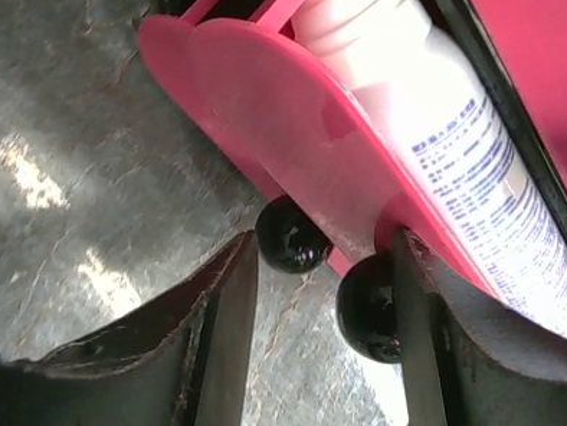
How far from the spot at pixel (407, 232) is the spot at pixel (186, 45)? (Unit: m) ~0.076 meters
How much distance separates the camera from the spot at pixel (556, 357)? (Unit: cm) ~6.8 centimeters
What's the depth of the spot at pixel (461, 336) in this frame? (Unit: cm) ~8.1 centimeters
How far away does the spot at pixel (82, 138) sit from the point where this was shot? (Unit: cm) ~19.8 centimeters
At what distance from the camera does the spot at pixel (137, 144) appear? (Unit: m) ~0.210 meters
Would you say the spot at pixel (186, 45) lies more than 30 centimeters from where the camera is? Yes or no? No
